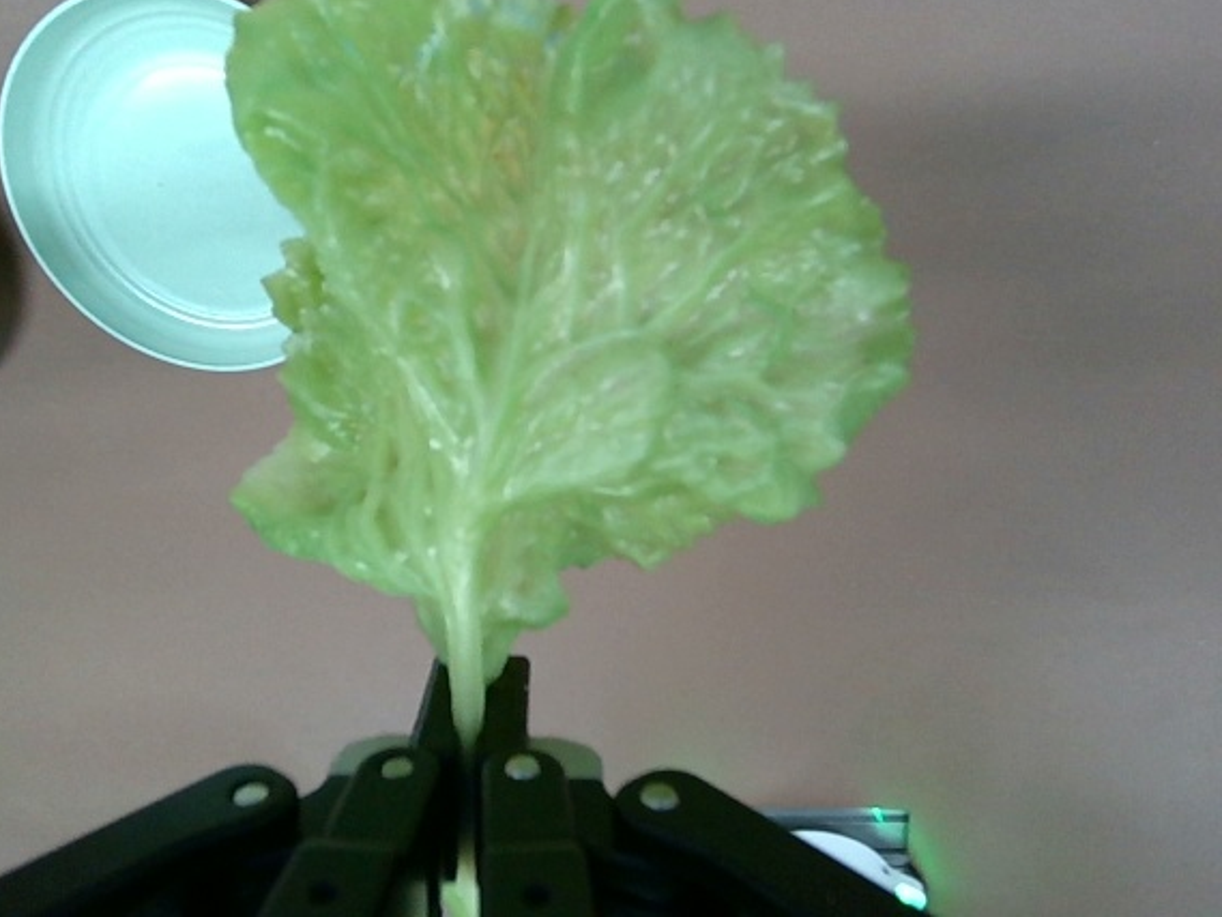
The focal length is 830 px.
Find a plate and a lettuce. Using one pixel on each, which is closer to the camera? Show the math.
Plate: at (144, 213), depth: about 45.2 cm
Lettuce: at (589, 299), depth: about 12.3 cm
Compare the depths: 12.3 < 45.2
Closer: lettuce
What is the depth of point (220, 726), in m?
0.640
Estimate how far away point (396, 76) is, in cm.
11.6
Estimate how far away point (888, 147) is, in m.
0.410
